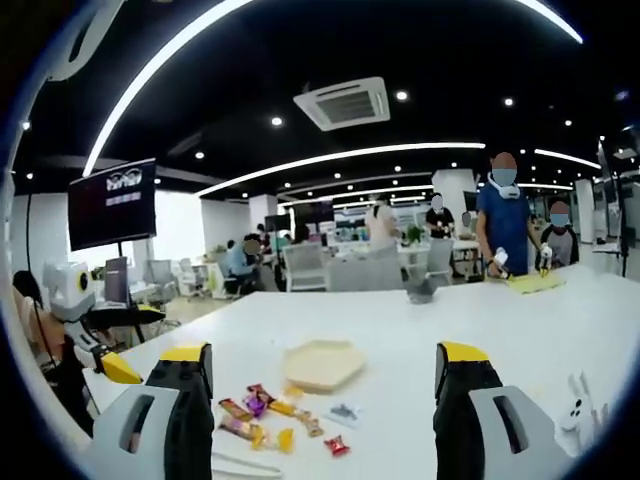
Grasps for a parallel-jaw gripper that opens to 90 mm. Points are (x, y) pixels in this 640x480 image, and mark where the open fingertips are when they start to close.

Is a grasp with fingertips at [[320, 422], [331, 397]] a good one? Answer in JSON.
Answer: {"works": false, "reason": "misses"}

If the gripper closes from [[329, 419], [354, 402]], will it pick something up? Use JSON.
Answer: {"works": true}

